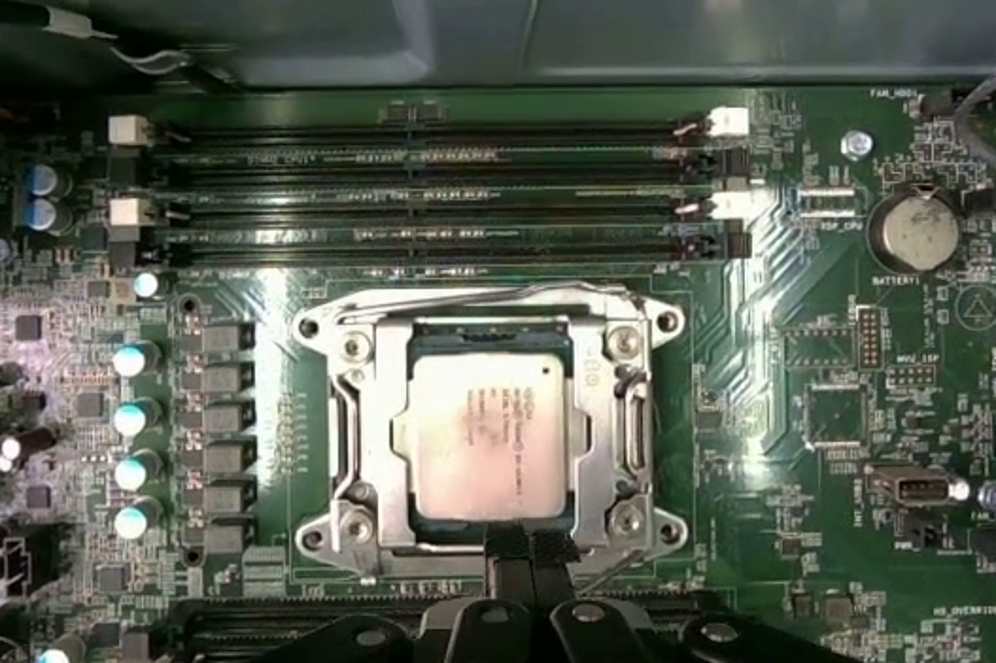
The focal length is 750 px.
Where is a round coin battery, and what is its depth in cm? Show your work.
Pixel: (913, 233)
Edge pixels: (868, 227), (959, 227)
Span in the image = 959 - 868 = 91 px
Physical span ≈ 2.3 cm
Depth = focal length × physical span / span in the image = 750 × 2.3 / 91 = 19.0 cm
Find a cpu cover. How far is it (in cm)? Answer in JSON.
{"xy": [361, 450], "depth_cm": 19.1}
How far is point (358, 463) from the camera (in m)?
0.19
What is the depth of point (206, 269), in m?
0.20
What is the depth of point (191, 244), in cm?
19.4
